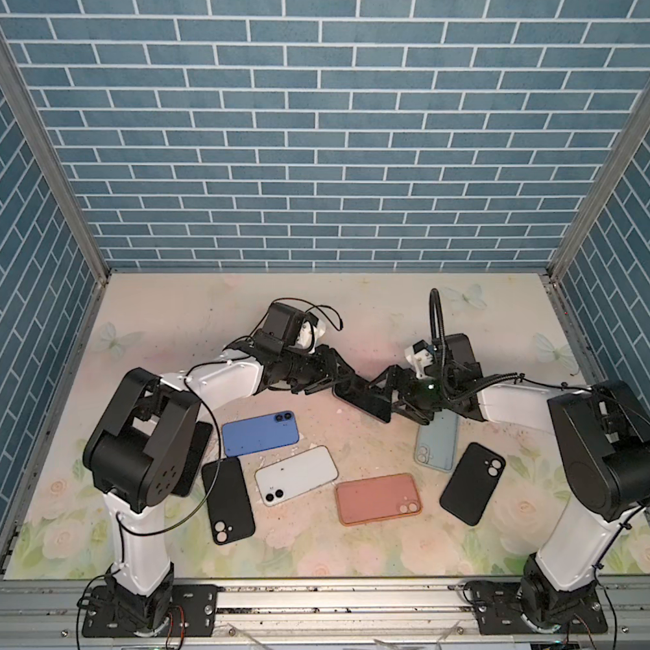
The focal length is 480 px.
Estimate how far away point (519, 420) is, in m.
0.64
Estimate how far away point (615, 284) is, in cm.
105.0
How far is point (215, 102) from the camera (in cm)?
93.1
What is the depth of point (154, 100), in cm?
92.8
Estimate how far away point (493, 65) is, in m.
0.88
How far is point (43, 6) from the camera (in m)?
0.80
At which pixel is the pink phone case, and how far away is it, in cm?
(372, 499), 87.1 cm
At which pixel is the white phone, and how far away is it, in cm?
(307, 469), 90.2 cm
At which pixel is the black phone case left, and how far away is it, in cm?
(229, 503), 85.9 cm
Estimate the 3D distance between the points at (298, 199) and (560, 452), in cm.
76.7
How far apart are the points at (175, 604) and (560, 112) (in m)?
1.13
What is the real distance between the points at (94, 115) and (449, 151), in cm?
72.9
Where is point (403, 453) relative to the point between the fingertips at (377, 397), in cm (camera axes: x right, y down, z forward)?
4.6, 10.2, -3.3
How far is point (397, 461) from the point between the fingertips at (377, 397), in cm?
12.7
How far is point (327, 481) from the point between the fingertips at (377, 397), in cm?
19.1
